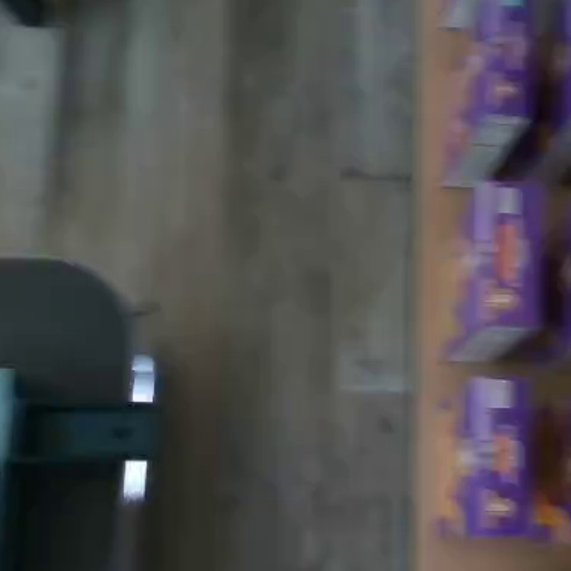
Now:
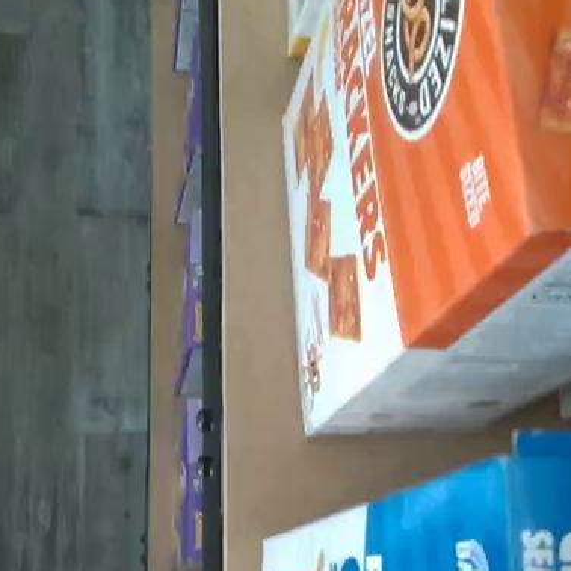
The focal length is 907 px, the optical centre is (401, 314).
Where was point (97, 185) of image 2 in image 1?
[361, 149]
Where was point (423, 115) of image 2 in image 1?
out of view
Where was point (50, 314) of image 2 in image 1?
[319, 278]
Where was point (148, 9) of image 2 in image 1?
out of view
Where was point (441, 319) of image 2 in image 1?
out of view
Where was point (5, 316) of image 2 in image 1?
[279, 278]
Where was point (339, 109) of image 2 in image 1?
out of view
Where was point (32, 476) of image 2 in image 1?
[304, 433]
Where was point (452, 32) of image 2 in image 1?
out of view
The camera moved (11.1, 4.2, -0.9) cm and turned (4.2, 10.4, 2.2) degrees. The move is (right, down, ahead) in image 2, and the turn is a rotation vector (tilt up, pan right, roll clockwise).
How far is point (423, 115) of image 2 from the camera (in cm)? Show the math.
In image 1: out of view, so can't triangulate
Depth by eye ≈ 21.4 cm
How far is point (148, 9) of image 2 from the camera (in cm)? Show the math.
In image 1: out of view, so can't triangulate
Depth by eye ≈ 119.7 cm
